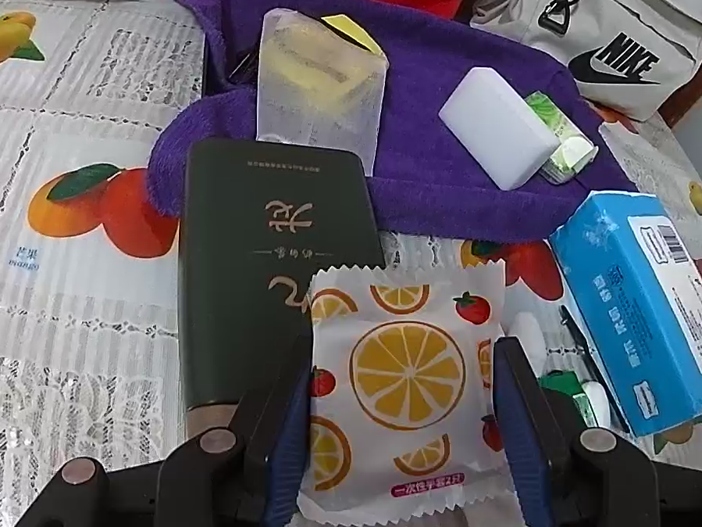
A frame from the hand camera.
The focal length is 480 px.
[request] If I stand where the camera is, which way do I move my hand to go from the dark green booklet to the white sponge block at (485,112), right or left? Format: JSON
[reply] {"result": "right"}
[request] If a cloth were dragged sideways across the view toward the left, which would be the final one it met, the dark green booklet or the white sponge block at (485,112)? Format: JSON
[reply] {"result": "the dark green booklet"}
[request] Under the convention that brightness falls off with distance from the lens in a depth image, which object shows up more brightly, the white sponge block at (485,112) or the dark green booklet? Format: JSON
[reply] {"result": "the dark green booklet"}
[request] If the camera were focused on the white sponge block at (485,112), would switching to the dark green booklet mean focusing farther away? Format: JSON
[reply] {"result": "no"}
